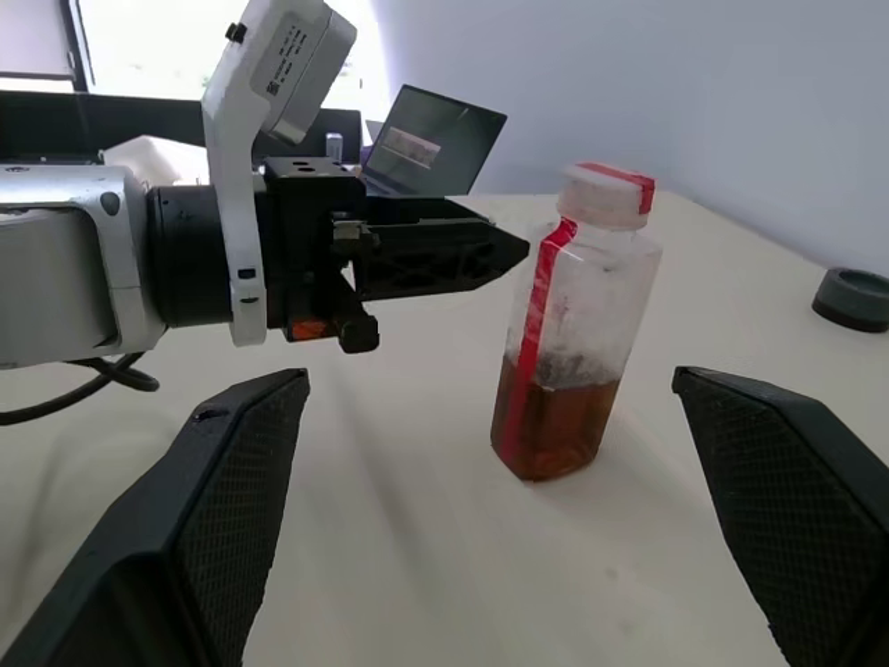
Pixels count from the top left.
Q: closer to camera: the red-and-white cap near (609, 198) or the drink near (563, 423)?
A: The red-and-white cap
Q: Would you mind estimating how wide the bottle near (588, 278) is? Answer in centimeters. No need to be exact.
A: About 6 cm
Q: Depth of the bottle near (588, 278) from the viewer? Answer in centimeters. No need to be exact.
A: About 23 cm
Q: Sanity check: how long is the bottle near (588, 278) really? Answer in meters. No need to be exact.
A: About 0.16 m
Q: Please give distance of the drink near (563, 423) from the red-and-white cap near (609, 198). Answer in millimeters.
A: About 112 mm
